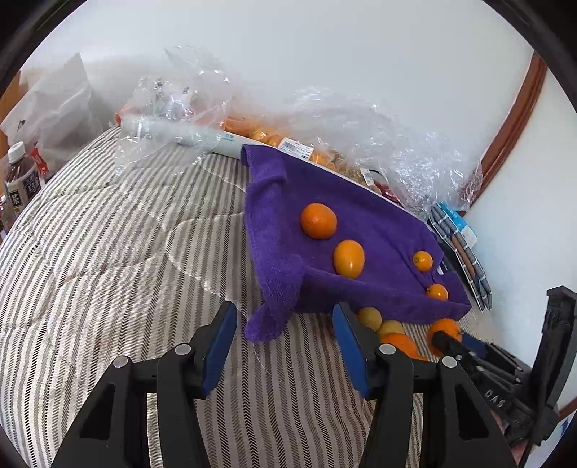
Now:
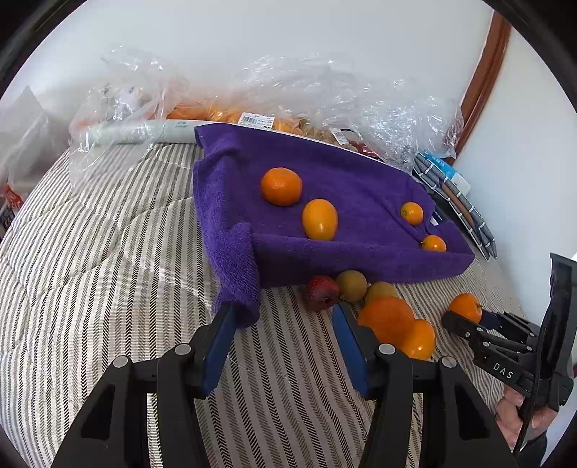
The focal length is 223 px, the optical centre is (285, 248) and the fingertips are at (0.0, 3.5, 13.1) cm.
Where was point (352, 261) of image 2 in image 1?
[374, 300]
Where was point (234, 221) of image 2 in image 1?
[283, 250]
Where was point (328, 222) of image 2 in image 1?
[357, 262]
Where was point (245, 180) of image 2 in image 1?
[287, 209]
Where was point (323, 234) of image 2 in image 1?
[352, 272]
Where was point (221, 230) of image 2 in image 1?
[271, 256]
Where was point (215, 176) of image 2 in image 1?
[266, 202]
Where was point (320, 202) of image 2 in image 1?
[352, 243]
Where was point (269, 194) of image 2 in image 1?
[309, 227]
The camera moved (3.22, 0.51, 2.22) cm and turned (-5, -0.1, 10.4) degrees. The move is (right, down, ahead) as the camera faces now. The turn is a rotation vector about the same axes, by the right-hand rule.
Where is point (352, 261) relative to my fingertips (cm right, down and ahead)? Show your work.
Same point in image 1: (374, 300)
Lens distortion: too large to triangulate
Depth by eye ≈ 15.7 cm
Right of the camera ≈ 4.9 cm
Down from the camera ≈ 0.9 cm
From the fingertips = (right, down, depth) − fingertips = (4.9, 0.9, 15.7) − (0.0, 3.5, 13.1) = (4.9, -2.6, 2.6) cm
If I closed now, would that point be between the fingertips? no
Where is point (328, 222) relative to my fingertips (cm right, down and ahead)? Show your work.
Same point in image 1: (357, 262)
Lens distortion: too large to triangulate
Depth by eye ≈ 17.8 cm
Right of the camera = (x − centre x) × depth / focal length = (328 − 285) × 17.8 / 223 = 3.4 cm
Down from the camera = (y − centre y) × depth / focal length = (222 − 248) × 17.8 / 223 = -2.1 cm
From the fingertips = (right, down, depth) − fingertips = (3.4, -2.1, 17.8) − (0.0, 3.5, 13.1) = (3.4, -5.6, 4.7) cm
If I closed now, would that point be between the fingertips? no
